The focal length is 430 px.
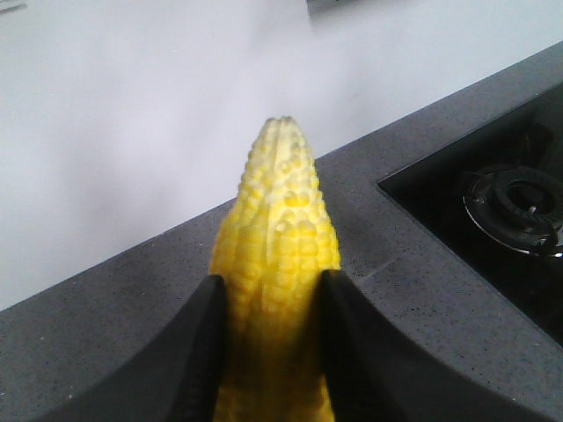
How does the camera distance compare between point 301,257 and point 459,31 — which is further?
point 459,31

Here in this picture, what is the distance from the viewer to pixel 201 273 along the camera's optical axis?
0.60 metres

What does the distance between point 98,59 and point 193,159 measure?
192mm

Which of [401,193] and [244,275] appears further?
[401,193]

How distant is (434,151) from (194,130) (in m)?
0.43

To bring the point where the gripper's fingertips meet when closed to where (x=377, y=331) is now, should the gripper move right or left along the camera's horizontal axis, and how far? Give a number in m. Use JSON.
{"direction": "right", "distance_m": 0.020}

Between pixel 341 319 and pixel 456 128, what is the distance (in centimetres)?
79.2

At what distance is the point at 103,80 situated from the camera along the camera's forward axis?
0.44 m

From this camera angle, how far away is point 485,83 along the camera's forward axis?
2.928 feet

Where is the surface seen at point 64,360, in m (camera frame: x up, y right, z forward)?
(-0.198, -0.246, 0.517)

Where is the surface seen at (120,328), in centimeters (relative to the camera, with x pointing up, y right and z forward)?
(-16.9, -19.0, 54.4)

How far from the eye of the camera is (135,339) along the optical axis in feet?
1.75

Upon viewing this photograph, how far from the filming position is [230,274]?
0.11m

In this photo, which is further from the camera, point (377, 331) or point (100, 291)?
point (100, 291)

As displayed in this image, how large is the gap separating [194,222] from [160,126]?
0.19 meters

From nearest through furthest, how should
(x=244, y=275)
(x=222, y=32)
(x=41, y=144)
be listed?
(x=244, y=275) → (x=41, y=144) → (x=222, y=32)

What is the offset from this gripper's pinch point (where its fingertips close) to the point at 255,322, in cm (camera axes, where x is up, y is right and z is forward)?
(0.4, -0.4, -3.2)

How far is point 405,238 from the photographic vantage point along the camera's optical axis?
0.63 m

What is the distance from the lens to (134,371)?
7.4 cm

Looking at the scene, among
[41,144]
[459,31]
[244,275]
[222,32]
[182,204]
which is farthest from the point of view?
[459,31]

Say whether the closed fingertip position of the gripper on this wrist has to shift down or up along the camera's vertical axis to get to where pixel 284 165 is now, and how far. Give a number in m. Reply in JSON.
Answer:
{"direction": "up", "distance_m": 0.038}

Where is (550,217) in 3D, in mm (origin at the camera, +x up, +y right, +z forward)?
(-34, 394, 615)

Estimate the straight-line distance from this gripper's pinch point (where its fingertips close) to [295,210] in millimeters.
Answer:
27

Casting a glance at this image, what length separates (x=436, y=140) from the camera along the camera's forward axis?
77.6cm

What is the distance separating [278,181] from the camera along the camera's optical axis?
0.390ft

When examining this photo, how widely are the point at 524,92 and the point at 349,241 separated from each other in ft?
1.74

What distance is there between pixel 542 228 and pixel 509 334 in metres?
0.17
